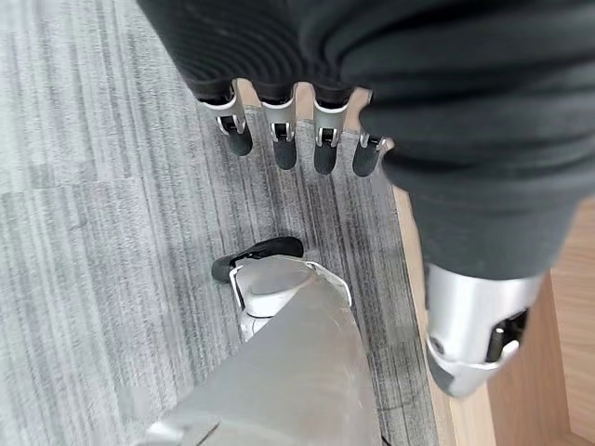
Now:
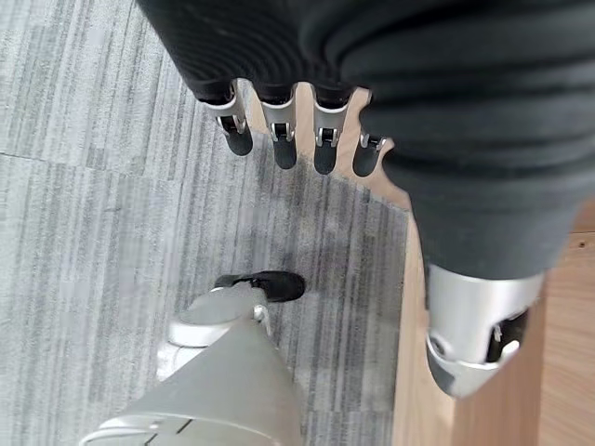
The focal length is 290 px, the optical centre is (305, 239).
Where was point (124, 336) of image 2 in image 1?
[137, 350]
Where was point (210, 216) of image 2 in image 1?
[184, 203]
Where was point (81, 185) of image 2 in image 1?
[35, 210]
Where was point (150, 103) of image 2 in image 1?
[77, 99]
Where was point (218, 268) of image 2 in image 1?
[211, 254]
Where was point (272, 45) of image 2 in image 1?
on the gripper
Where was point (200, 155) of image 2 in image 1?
[151, 141]
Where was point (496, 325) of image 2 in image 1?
on the gripper
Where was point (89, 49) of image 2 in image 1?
out of view
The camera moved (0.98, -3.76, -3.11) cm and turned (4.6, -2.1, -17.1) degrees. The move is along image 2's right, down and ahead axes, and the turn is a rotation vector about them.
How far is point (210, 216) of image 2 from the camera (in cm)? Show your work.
Match in image 1: (184, 203)
Lens distortion: small
Without the rotation = (184, 203) rotated by (-4.6, 2.1, 17.1) degrees = (209, 195)
Shift in y = 195 − 216 = -21 px
Pixels from centre = 195 − 239 = -44 px
Depth = (focal length × move down − pixels from centre × move ahead) / shift = (290 × (-3.76) − (-44) × (-3.11)) / (-21) = (-1090.4 − 136.84) / (-21) = -1227.24 / (-21) = 58.4 cm
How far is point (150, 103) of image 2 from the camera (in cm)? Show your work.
Match in image 1: (77, 99)
Lens distortion: small
Without the rotation = (77, 99) rotated by (-4.6, 2.1, 17.1) degrees = (147, 75)
Shift in y = 75 − 103 = -28 px
Pixels from centre = 75 − 239 = -164 px
Depth = (focal length × move down − pixels from centre × move ahead) / shift = (290 × (-3.76) − (-164) × (-3.11)) / (-28) = (-1090.4 − 510.04) / (-28) = -1600.44 / (-28) = 57.2 cm
